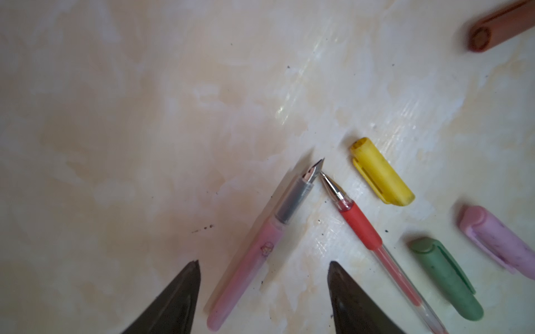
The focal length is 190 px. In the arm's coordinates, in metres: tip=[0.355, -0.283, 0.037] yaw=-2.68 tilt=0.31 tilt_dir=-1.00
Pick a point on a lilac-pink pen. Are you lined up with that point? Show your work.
Lilac-pink pen: at (268, 237)
Spot straight below the gripper: (262, 252)
Offset right in the image ≈ 0.003 m
Offset up in the image ≈ 0.009 m
Image right, in the arm's axes = (cos(yaw), sin(yaw)) = (cos(-2.68), sin(-2.68)) = (-0.895, -0.445)
Image up, in the arm's axes = (-sin(yaw), cos(yaw)) = (0.445, -0.895)
Move = offset right × image right + offset up × image up = 0.003 × (-0.895, -0.445) + 0.009 × (0.445, -0.895) = (0.001, -0.009) m
New position = tip + move = (0.355, -0.283) + (0.001, -0.009) = (0.356, -0.292) m
Distance to move = √(0.001² + (-0.009)²) = 0.009 m
Lined up (within 0.02 m)? 0.009 < 0.02, so yes
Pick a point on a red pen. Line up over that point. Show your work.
Red pen: at (352, 213)
Spot straight below the gripper: (262, 252)
Offset right in the image ≈ 0.051 m
Offset up in the image ≈ 0.022 m
Image right, in the arm's axes = (cos(yaw), sin(yaw)) = (cos(-2.68), sin(-2.68)) = (-0.895, -0.445)
Image up, in the arm's axes = (-sin(yaw), cos(yaw)) = (0.445, -0.895)
Move = offset right × image right + offset up × image up = 0.051 × (-0.895, -0.445) + 0.022 × (0.445, -0.895) = (-0.036, -0.042) m
New position = tip + move = (0.355, -0.283) + (-0.036, -0.042) = (0.319, -0.325) m
Distance to move = √((-0.036)² + (-0.042)²) = 0.055 m
Lined up before moving (within 0.02 m)? 0.055 ≥ 0.02, so no
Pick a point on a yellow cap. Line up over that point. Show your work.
Yellow cap: at (370, 162)
Spot straight below the gripper: (262, 252)
Offset right in the image ≈ 0.059 m
Offset up in the image ≈ 0.049 m
Image right, in the arm's axes = (cos(yaw), sin(yaw)) = (cos(-2.68), sin(-2.68)) = (-0.895, -0.445)
Image up, in the arm's axes = (-sin(yaw), cos(yaw)) = (0.445, -0.895)
Move = offset right × image right + offset up × image up = 0.059 × (-0.895, -0.445) + 0.049 × (0.445, -0.895) = (-0.031, -0.070) m
New position = tip + move = (0.355, -0.283) + (-0.031, -0.070) = (0.324, -0.353) m
Distance to move = √((-0.031)² + (-0.070)²) = 0.077 m
Lined up before moving (within 0.02 m)? 0.077 ≥ 0.02, so no
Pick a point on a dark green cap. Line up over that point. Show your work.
Dark green cap: at (439, 263)
Spot straight below the gripper: (262, 252)
Offset right in the image ≈ 0.103 m
Offset up in the image ≈ -0.006 m
Image right, in the arm's axes = (cos(yaw), sin(yaw)) = (cos(-2.68), sin(-2.68)) = (-0.895, -0.445)
Image up, in the arm's axes = (-sin(yaw), cos(yaw)) = (0.445, -0.895)
Move = offset right × image right + offset up × image up = 0.103 × (-0.895, -0.445) + (-0.006) × (0.445, -0.895) = (-0.095, -0.040) m
New position = tip + move = (0.355, -0.283) + (-0.095, -0.040) = (0.260, -0.323) m
Distance to move = √((-0.095)² + (-0.040)²) = 0.103 m
Lined up before moving (within 0.02 m)? 0.103 ≥ 0.02, so no
